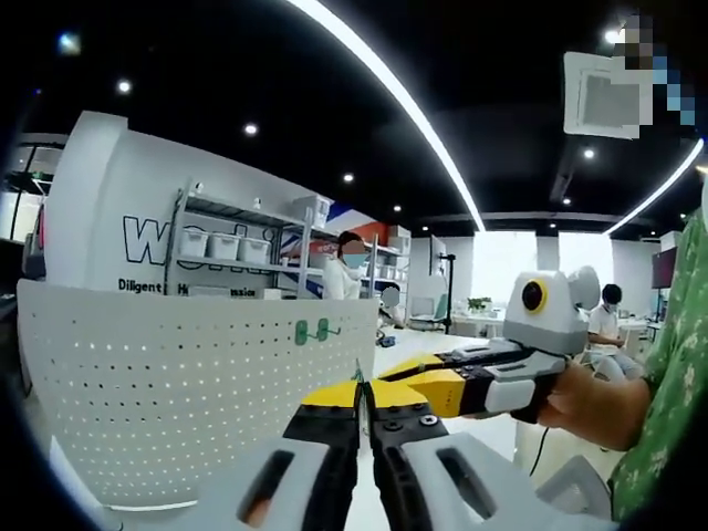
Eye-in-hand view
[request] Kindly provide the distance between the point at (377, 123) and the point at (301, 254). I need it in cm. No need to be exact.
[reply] About 179 centimetres.
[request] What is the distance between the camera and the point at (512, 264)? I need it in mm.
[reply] Somewhere near 5036 millimetres.
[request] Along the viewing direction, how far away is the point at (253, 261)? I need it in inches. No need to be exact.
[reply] That's 86 inches.
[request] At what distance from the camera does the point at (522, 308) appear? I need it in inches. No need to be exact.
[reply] It's about 6 inches away.
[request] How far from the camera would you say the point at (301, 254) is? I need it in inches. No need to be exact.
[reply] It's roughly 103 inches from the lens.
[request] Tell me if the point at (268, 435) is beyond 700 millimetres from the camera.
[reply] No.
